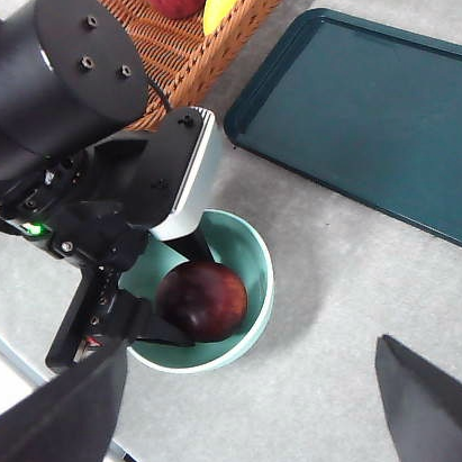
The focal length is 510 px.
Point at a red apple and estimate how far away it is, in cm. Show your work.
Position in the image: (201, 297)
Edge pixels: (167, 274), (240, 323)
Size in the image = sqrt((240 - 167)^2 + (323 - 274)^2) = 88 px
True size ≈ 6.0 cm
Depth = focal length * true size / size in the image = 510 * 6.0 / 88 = 34.8 cm
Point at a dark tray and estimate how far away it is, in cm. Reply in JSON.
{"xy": [446, 136], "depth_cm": 40.2}
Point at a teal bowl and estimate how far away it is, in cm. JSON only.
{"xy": [236, 244], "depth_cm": 37.5}
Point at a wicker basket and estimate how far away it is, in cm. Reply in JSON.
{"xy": [201, 61], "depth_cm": 43.4}
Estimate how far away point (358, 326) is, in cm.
36.4
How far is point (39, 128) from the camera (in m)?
0.203
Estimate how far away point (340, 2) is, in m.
0.499
